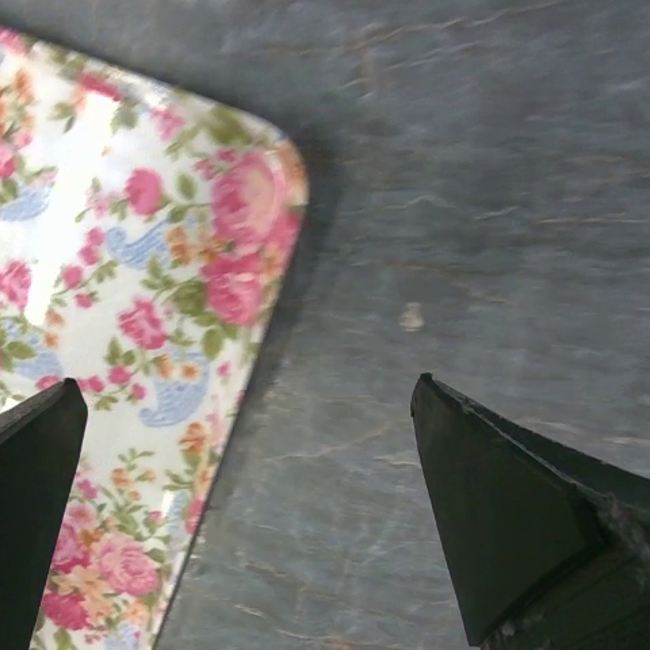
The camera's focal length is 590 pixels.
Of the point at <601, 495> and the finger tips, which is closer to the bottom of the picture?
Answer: the point at <601, 495>
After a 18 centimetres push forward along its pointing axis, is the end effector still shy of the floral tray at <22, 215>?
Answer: no
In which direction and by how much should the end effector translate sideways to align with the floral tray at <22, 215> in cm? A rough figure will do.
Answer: left: 9 centimetres
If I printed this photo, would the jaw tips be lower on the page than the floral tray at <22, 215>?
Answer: yes
